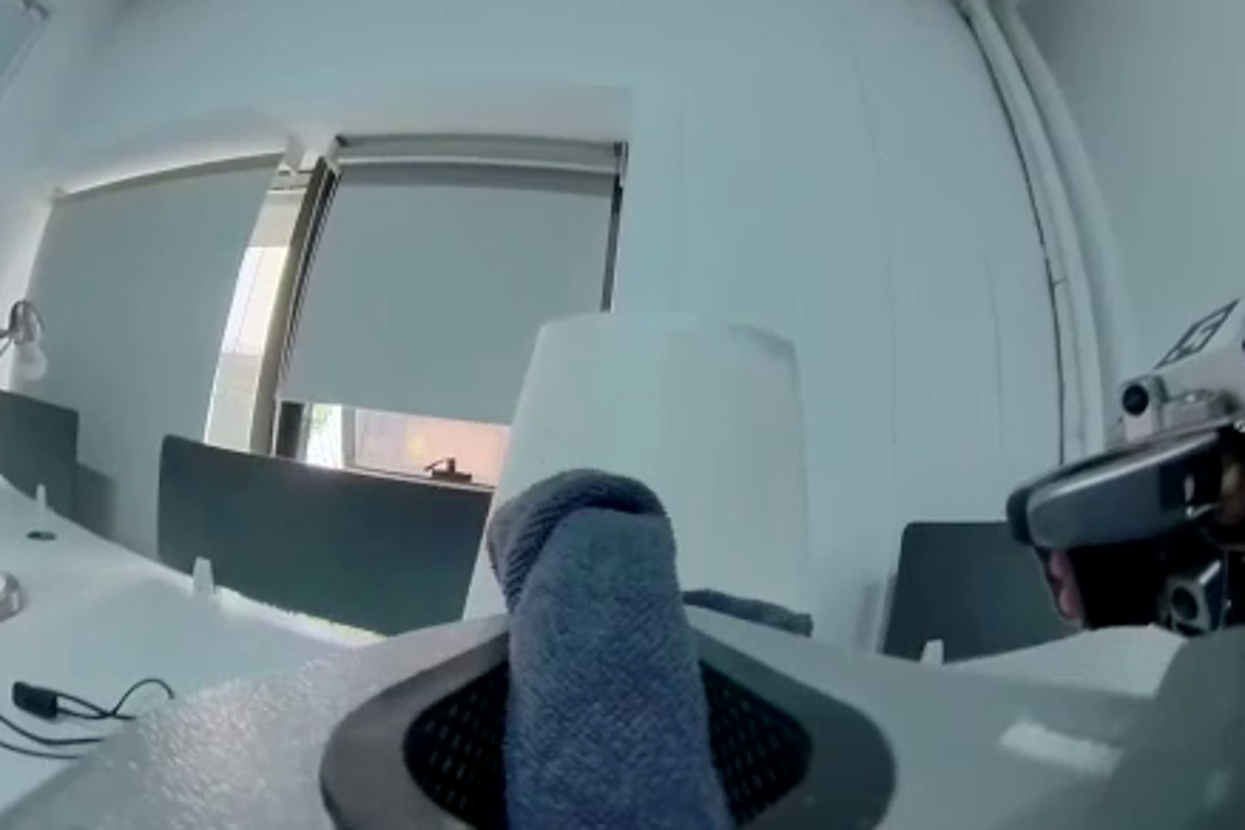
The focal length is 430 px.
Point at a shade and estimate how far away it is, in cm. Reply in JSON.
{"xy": [686, 405], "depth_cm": 13.6}
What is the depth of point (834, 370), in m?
0.709
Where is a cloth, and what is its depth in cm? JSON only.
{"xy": [598, 632], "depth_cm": 5.4}
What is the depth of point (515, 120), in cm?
84.3
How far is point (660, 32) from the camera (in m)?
0.791
